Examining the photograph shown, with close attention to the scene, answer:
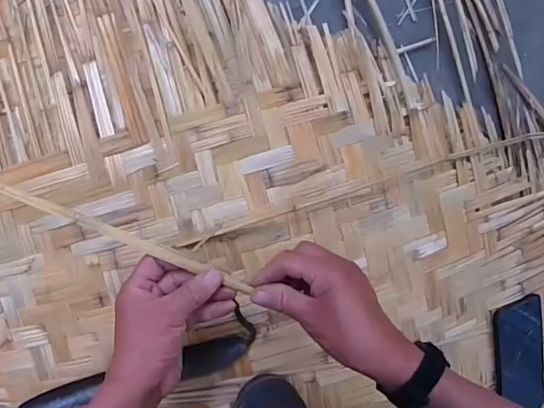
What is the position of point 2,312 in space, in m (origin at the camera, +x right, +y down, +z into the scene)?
(-0.301, 0.132, 0.503)

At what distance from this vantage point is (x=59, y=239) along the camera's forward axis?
513 millimetres

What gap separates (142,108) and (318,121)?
0.639 ft

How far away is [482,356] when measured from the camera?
586mm

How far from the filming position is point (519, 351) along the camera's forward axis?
0.582m

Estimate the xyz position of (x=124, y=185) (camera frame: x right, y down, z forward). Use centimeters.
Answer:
(-15.7, -1.9, 51.8)

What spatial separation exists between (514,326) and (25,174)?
0.630 m

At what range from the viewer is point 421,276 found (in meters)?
0.571

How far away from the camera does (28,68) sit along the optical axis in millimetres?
512

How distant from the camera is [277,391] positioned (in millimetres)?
531

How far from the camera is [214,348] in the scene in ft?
1.783

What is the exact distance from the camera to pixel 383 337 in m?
0.382

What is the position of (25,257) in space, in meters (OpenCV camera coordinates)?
(-0.272, 0.064, 0.505)

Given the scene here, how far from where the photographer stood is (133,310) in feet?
1.291
